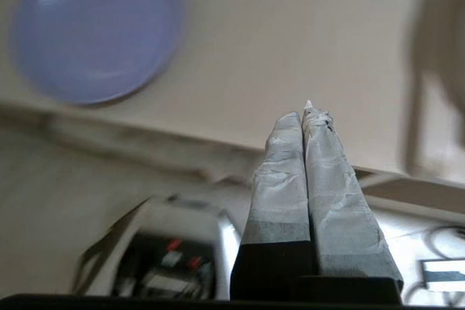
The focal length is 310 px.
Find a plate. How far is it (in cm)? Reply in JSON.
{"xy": [95, 30], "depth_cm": 34.7}
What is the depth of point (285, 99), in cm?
32.6
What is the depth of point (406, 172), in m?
0.308
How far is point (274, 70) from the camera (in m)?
0.333
